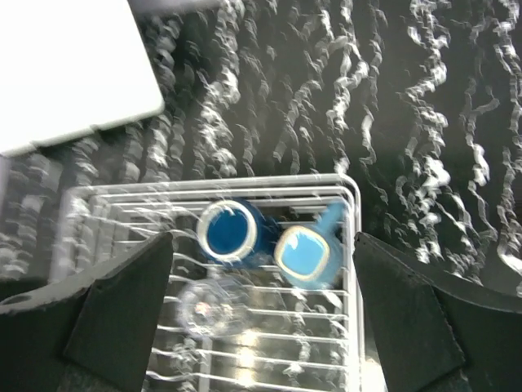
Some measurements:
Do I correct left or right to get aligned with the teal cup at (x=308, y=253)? right
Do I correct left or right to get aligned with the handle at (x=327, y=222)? right
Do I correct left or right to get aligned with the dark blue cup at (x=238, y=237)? left
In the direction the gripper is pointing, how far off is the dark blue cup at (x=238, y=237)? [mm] 127 mm
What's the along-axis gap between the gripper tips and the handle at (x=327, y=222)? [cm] 13 cm
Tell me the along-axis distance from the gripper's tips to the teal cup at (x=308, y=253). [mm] 88 mm
